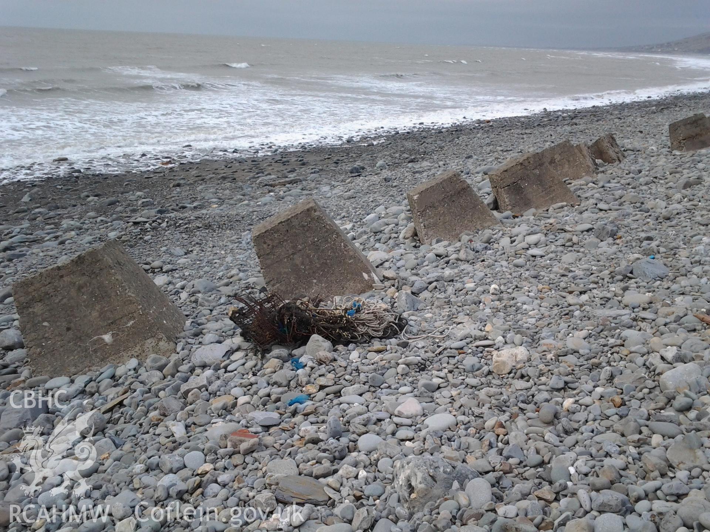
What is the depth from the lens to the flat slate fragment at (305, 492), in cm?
233.2
